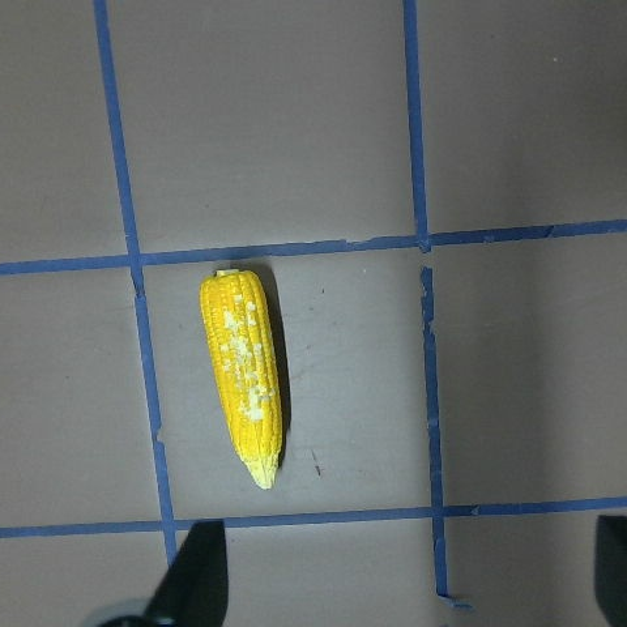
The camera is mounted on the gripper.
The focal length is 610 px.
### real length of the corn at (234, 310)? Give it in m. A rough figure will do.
0.18 m

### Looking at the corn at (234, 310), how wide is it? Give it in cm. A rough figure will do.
5 cm

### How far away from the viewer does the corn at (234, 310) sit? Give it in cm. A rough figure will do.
46 cm

